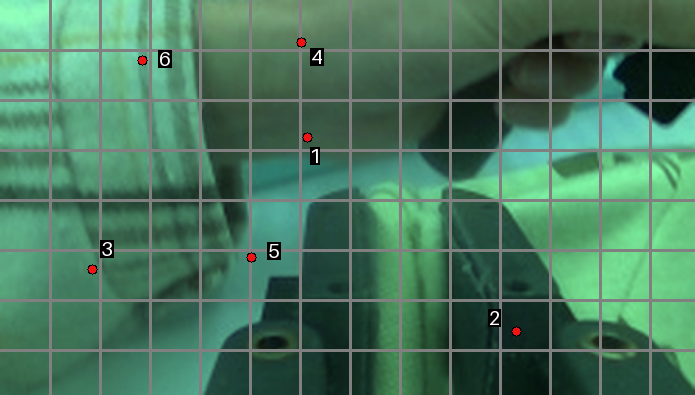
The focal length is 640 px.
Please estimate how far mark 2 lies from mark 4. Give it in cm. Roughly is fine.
13
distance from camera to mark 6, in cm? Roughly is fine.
19
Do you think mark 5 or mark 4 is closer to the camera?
mark 4
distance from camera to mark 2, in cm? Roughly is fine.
7
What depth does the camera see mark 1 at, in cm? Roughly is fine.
22
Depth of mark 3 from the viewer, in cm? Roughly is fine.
20
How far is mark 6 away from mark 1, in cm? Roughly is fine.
6
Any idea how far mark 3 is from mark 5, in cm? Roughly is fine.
9
